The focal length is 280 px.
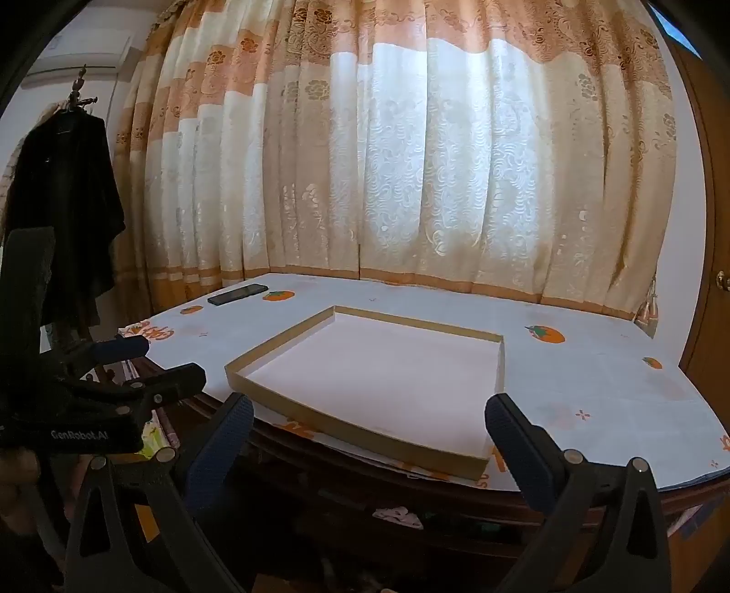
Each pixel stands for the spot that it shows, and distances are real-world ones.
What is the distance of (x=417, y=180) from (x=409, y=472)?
0.64 metres

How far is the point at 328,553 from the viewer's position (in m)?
0.23

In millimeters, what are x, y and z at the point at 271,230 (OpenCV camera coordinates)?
(-315, -273, 849)

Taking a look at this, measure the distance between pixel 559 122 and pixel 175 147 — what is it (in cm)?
139.9

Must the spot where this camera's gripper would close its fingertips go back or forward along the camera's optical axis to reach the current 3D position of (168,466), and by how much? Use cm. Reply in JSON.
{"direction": "back", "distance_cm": 7.6}

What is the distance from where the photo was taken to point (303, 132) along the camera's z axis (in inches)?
26.45

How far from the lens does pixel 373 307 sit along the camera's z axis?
60.1 cm

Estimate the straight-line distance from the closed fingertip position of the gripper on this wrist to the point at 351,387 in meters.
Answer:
0.20

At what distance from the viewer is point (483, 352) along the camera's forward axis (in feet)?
1.33

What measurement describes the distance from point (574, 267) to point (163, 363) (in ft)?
2.85

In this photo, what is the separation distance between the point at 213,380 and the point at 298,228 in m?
0.59

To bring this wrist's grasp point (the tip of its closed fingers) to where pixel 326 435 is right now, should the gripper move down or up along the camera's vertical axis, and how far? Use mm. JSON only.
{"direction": "down", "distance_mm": 78}

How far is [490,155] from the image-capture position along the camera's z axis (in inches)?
21.29

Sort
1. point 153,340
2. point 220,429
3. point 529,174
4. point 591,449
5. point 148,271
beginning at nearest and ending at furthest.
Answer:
point 220,429
point 591,449
point 153,340
point 529,174
point 148,271

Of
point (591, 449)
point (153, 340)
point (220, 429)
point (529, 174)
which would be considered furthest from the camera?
point (529, 174)

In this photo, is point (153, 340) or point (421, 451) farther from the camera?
point (153, 340)

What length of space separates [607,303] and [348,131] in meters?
0.83

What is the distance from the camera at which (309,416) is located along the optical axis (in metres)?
0.25

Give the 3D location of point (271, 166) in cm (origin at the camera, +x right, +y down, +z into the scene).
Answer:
(-29.7, -45.4, 74.0)

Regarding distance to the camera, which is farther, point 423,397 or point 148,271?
point 148,271

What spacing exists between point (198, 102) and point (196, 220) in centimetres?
52.8

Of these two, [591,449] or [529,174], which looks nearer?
[591,449]

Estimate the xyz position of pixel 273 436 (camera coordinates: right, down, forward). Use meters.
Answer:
(-0.096, 0.124, 0.255)

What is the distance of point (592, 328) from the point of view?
0.48 meters

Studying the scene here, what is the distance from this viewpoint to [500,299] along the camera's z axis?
0.66 meters

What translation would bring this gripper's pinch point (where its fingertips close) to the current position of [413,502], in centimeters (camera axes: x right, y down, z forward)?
(4.0, 13.5, 8.2)

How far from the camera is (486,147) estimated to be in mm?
542
